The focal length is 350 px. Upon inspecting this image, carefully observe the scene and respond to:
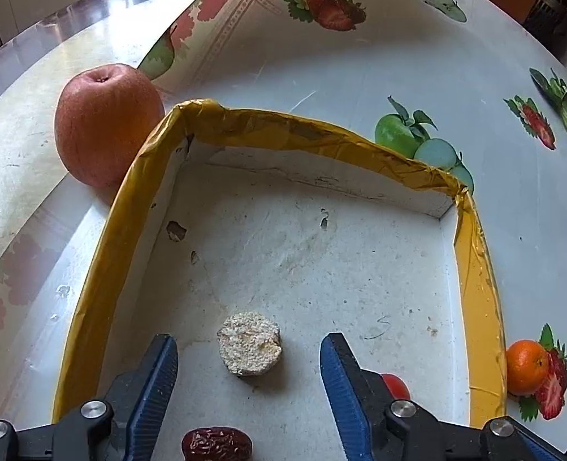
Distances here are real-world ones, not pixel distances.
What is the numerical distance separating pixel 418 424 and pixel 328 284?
11.9cm

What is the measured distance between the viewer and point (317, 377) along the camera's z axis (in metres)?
0.16

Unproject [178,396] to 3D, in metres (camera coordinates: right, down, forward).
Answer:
(-0.046, 0.075, 0.140)

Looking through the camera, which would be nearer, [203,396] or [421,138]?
[203,396]

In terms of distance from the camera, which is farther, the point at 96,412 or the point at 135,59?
the point at 135,59

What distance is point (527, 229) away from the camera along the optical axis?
0.809 feet

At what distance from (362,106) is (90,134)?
0.637ft

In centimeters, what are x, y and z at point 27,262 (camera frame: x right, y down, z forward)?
(-13.9, 1.6, 15.3)

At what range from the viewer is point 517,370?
163mm

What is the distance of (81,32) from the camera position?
33.1 centimetres

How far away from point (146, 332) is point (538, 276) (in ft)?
0.95

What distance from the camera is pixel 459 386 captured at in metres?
0.17

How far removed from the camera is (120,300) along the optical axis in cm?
13.7

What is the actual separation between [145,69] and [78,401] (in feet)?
0.71

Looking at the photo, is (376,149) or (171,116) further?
(376,149)

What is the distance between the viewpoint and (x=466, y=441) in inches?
2.55

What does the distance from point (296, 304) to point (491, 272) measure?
11.1 centimetres

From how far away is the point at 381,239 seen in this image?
8.18 inches

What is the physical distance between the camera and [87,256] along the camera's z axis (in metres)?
0.17

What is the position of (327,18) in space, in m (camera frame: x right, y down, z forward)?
(0.045, -0.196, 0.279)

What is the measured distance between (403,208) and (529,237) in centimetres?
13.4

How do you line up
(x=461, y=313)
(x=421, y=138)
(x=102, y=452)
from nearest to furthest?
(x=102, y=452)
(x=461, y=313)
(x=421, y=138)

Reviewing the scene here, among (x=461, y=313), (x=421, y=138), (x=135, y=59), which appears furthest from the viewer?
(x=135, y=59)
